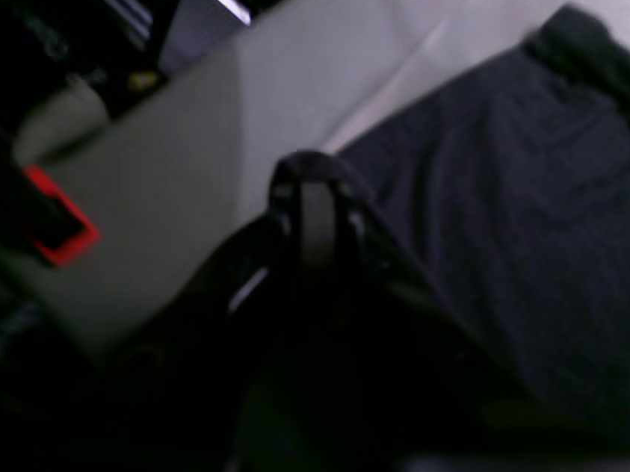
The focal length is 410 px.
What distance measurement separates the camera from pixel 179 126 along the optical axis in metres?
0.26

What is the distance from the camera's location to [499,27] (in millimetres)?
353

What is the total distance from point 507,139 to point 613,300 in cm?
13.4

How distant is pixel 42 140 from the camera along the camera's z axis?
23.9 cm

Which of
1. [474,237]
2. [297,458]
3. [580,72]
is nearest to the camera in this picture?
[297,458]

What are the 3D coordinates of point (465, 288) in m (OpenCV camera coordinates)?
(0.095, 0.033, 0.261)

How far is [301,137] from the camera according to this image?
275 mm

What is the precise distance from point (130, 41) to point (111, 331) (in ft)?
2.41

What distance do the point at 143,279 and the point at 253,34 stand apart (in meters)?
0.19

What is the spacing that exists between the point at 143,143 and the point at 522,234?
0.844 ft

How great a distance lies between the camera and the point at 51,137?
241 millimetres

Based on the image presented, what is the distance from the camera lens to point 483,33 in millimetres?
346

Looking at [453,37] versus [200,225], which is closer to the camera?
[200,225]

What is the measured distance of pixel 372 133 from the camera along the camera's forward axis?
0.946 ft

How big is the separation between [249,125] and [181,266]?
10.5 centimetres

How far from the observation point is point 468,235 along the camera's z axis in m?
0.27

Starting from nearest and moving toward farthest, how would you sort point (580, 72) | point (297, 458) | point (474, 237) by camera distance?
1. point (297, 458)
2. point (474, 237)
3. point (580, 72)

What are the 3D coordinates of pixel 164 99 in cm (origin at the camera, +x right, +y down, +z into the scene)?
(-9.9, -8.9, 26.2)

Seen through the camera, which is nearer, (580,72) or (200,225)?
(200,225)

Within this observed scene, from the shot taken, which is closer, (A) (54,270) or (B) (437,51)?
(A) (54,270)

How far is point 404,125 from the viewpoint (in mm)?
295

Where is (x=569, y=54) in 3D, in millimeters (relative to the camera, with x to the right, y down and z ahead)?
(212, -152, 341)
